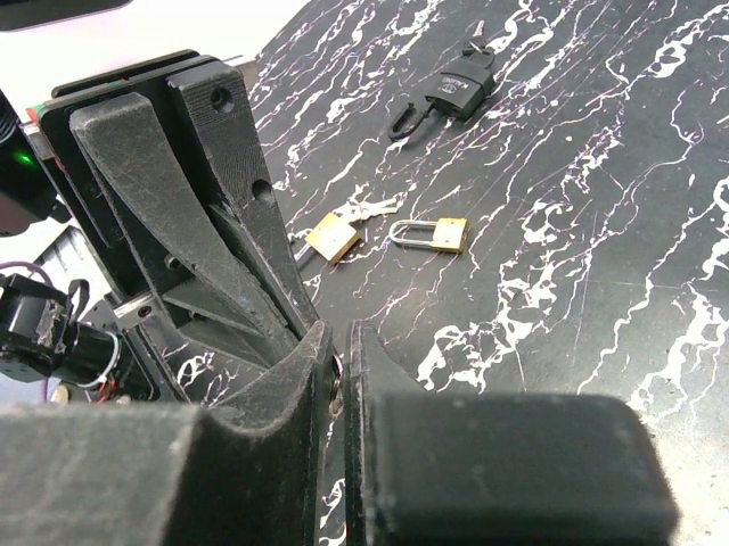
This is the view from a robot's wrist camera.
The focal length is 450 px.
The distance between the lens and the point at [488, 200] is 0.400 m.
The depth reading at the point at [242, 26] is 0.704 m.
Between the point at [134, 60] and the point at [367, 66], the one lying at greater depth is the point at [367, 66].
